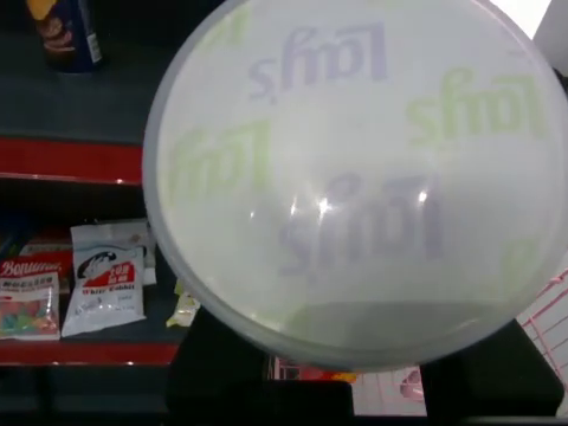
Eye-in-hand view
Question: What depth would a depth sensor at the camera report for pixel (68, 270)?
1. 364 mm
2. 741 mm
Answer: 2

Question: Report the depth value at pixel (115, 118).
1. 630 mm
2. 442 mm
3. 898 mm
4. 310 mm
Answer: 2

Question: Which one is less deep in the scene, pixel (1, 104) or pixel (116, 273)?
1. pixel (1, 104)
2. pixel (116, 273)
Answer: 1

